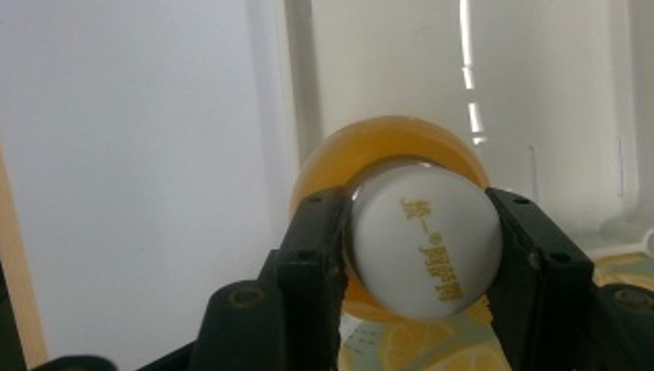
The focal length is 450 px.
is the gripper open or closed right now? closed around something
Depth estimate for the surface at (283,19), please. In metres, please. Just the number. 0.238
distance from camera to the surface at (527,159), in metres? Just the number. 0.249
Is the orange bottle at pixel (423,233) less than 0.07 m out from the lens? No
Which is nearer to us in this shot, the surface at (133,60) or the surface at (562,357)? surface at (562,357)
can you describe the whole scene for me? a black gripper is holding the white cap of an orange bottle, seen from above, with gold characters printed on the cap. there's a plain white surface on the left and a white tray-like thing behind the bottle. a bit of cloth or paper with a lemon slice pattern shows at the bottom.
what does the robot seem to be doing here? gripping a bottle by its cap
